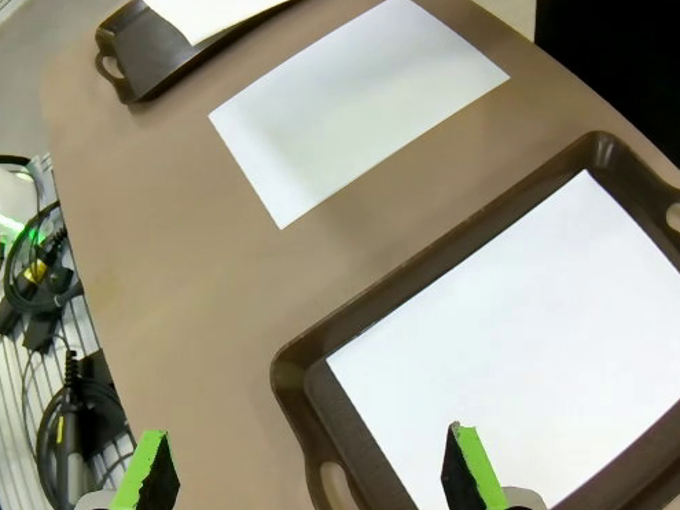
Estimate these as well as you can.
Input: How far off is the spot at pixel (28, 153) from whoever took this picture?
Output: 227.9 centimeters.
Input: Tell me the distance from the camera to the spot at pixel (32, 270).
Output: 75.6 centimeters.
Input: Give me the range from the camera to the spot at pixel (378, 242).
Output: 46.5 centimeters.
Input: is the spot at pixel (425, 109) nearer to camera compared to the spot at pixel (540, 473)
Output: Nope.
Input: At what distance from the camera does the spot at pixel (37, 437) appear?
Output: 63.2 centimeters.
